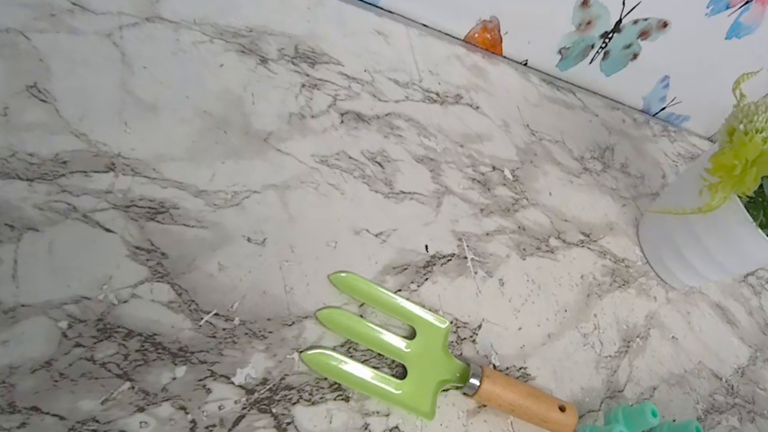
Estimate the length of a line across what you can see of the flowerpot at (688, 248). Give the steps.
Actual size: about 11.1 cm
Endpoints: (657, 274), (742, 206)
Size in pixels = sqrt((742 - 657)^2 + (274 - 206)^2) = 109 px
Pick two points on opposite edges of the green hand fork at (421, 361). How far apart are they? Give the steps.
Actual size: about 18.8 cm
Endpoints: (316, 315), (574, 429)
Size in pixels = sqrt((574 - 316)^2 + (429 - 315)^2) = 282 px
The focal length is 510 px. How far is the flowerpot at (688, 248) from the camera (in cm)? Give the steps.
Distance = focal length * actual size / size in pixels = 510 * 11.1 / 109 = 51.9 cm
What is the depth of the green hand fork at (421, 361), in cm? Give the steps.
Distance = focal length * actual size / size in pixels = 510 * 18.8 / 282 = 34.0 cm
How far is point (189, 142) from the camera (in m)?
0.31
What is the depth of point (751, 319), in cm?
65.1
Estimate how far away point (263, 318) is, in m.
0.29
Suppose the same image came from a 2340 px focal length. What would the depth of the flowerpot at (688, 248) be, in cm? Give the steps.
Distance = focal length * actual size / size in pixels = 2340 * 11.1 / 109 = 238.3 cm
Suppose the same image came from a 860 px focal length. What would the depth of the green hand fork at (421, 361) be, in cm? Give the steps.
Distance = focal length * actual size / size in pixels = 860 * 18.8 / 282 = 57.3 cm
